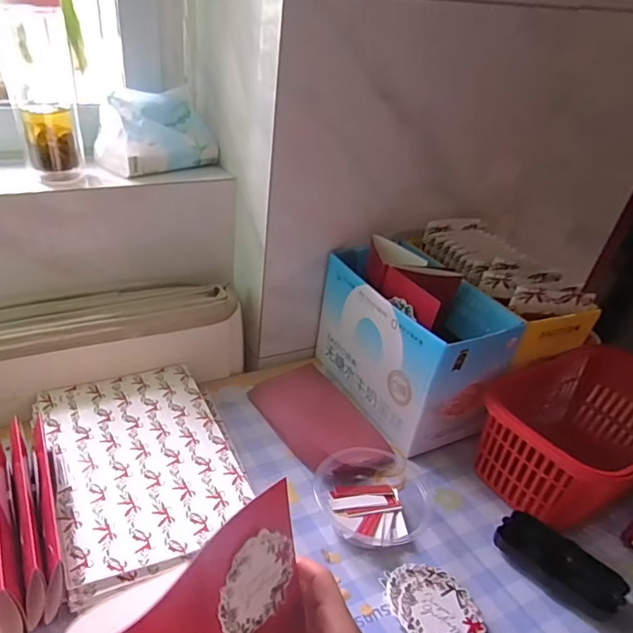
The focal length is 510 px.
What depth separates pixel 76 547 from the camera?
1.250 feet

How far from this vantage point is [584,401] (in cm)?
66.3

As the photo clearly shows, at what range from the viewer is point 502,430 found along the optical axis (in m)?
0.524

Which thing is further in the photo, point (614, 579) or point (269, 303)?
point (269, 303)

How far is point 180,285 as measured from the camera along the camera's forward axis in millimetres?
656

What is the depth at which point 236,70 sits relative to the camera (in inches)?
23.98

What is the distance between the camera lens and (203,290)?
646mm

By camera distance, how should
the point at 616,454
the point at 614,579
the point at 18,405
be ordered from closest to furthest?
the point at 614,579 → the point at 18,405 → the point at 616,454

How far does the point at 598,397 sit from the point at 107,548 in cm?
58.7

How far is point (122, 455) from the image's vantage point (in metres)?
0.480

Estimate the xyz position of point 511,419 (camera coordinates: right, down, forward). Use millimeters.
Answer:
(186, 104, 505)

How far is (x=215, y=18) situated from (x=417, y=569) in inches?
24.92

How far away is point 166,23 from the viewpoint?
0.680 m

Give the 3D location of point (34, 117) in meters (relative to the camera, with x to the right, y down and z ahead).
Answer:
(-0.305, -0.207, 0.559)

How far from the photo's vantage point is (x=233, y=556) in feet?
0.900

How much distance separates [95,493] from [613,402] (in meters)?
0.595

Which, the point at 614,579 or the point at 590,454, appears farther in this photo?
the point at 590,454

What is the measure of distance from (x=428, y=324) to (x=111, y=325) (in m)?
0.347

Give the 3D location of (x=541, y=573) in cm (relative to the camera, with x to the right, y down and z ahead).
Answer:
(20.5, 23.7, 45.5)

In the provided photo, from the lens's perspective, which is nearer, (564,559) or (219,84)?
(564,559)

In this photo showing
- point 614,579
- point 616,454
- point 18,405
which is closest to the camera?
point 614,579

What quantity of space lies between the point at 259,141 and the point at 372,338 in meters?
0.247

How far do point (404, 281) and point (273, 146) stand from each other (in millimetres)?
198
